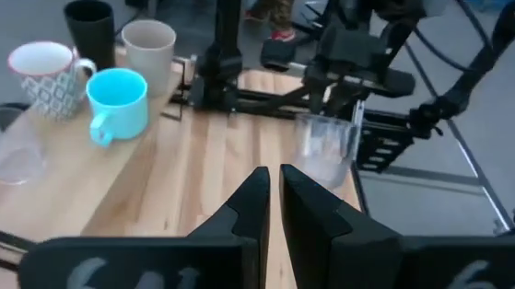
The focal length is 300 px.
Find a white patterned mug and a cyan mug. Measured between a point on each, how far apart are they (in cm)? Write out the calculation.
White patterned mug: pixel (44, 63), depth: about 44.0 cm
Cyan mug: pixel (116, 86), depth: about 48.6 cm
Gap across the image: about 9.3 cm
Depth gap = 48.6 - 44.0 = 4.6 cm
Straight-line distance = sqrt(gap across the image^2 + depth gap^2) = sqrt(9.3^2 + 4.6^2) = 10.4 cm
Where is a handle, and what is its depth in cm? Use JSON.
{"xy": [101, 136], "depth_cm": 44.1}
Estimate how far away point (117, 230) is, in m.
0.55
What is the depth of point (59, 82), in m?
0.44
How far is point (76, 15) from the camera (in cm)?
50.7
